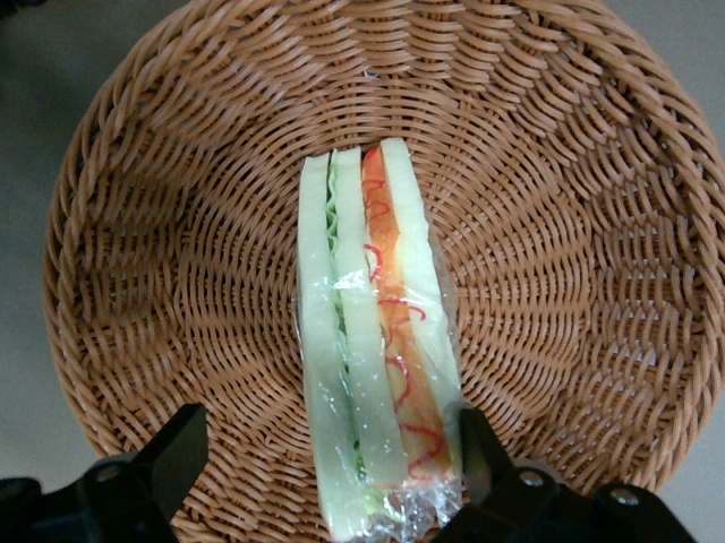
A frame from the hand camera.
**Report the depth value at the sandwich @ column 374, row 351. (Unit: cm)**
14.0cm

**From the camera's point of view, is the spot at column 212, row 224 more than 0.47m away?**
Nope

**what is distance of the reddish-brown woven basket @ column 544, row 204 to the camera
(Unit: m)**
0.215m

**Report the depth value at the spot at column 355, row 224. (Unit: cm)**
16.3cm

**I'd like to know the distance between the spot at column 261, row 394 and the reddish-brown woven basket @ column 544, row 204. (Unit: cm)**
17.8cm

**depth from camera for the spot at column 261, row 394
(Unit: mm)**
241mm

